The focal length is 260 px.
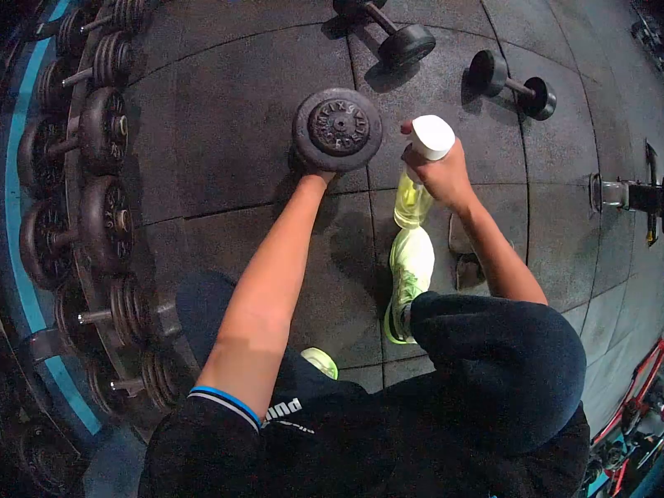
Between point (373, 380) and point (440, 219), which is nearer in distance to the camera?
point (440, 219)

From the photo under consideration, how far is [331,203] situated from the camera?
61.5cm

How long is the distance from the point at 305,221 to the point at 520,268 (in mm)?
322

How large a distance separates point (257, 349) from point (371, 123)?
0.355m

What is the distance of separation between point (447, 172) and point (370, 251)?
0.358 metres

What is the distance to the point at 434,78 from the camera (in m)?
0.534

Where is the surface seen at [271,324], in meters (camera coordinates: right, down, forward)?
(-0.073, 0.090, 0.292)

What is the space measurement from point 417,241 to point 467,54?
1.905 feet

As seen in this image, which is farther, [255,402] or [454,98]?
[454,98]

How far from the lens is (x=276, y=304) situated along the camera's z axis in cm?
30.5

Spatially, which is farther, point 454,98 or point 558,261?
point 558,261

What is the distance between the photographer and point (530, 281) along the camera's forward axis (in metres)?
0.289

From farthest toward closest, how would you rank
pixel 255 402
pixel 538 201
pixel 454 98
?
pixel 538 201 > pixel 454 98 > pixel 255 402

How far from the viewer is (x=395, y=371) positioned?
71.6cm

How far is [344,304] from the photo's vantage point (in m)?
0.665

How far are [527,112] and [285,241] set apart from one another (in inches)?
31.33

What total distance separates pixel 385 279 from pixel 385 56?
593 millimetres

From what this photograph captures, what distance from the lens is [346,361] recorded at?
70.4 cm

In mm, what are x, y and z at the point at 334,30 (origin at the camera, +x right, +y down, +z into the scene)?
(1, -593, 506)

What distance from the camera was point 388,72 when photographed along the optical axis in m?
0.530

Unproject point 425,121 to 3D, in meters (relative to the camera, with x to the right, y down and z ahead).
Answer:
(0.115, -0.159, 0.276)

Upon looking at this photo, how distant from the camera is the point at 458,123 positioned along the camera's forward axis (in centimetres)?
55.5

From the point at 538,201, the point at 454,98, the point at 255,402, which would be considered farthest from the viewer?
the point at 538,201
